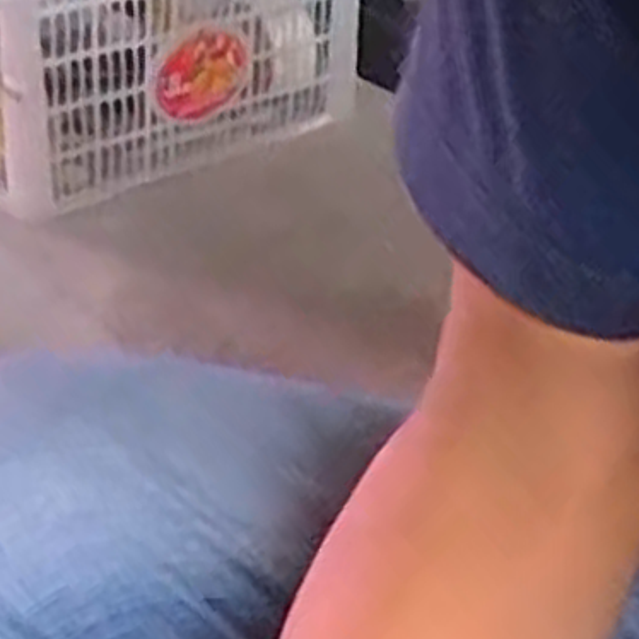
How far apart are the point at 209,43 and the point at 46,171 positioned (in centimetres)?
20.9

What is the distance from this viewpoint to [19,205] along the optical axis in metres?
1.062

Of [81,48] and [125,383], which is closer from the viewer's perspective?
[125,383]

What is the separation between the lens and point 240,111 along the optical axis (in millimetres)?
1233

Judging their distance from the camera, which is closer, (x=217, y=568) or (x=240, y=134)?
(x=217, y=568)

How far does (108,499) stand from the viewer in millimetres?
419

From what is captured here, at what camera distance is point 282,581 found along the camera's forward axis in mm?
422

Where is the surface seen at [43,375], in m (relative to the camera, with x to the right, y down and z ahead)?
(-0.103, 0.021, 0.458)

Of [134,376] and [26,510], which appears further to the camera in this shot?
[134,376]

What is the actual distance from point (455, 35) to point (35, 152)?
0.823 metres

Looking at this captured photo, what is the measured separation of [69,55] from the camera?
3.454ft

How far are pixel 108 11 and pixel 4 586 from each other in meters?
0.755

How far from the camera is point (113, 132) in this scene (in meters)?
1.118

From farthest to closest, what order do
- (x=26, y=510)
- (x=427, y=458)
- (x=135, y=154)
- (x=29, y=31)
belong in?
(x=135, y=154)
(x=29, y=31)
(x=26, y=510)
(x=427, y=458)

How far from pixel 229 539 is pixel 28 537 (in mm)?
69

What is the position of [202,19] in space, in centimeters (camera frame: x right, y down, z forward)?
(-10.9, -27.8, 116.8)

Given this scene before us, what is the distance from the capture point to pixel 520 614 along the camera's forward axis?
339 mm

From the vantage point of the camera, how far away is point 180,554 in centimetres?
41.8

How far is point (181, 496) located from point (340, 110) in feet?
3.039

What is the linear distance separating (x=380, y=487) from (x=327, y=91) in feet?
3.184

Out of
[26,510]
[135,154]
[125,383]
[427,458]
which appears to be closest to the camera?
[427,458]

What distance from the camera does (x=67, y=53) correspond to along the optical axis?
1052 mm

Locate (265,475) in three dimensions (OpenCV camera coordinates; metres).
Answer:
(-0.019, 0.056, 0.434)
